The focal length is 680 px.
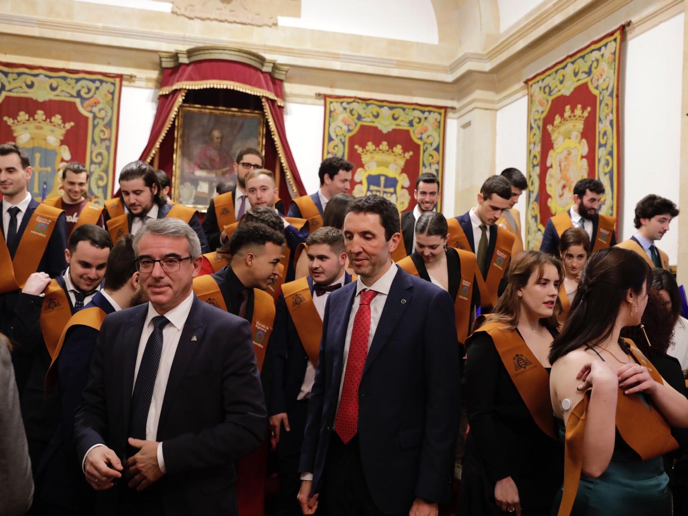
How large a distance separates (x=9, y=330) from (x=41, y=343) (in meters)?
0.90

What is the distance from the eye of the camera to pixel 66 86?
9.30 metres

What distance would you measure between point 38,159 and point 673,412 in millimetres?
8941

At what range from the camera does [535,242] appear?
895 centimetres

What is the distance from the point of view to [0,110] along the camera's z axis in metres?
9.04

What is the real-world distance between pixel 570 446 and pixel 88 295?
228 cm

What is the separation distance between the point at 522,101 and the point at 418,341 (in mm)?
7770

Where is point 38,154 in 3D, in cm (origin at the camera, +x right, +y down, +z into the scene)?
(-415, -141, 920)

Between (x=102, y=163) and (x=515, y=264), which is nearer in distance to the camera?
(x=515, y=264)

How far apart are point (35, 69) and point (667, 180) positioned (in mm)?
7985

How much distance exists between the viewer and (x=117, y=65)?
9.52m

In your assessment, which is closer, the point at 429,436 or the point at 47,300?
the point at 429,436

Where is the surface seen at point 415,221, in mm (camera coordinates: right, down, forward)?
(583, -301, 5584)

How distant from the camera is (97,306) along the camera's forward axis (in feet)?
8.86

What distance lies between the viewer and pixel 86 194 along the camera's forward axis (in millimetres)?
6460

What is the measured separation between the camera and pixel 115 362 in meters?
2.20

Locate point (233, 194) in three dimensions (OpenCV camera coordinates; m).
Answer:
(-0.89, -0.51, 5.47)

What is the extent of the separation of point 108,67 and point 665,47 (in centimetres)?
705

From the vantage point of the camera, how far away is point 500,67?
32.5 ft

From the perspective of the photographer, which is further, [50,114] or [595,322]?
[50,114]

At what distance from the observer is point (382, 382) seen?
8.01 feet

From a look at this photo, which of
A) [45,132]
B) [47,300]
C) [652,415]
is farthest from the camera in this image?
[45,132]

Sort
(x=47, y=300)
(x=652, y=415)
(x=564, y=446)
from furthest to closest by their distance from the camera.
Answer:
(x=47, y=300) > (x=564, y=446) > (x=652, y=415)
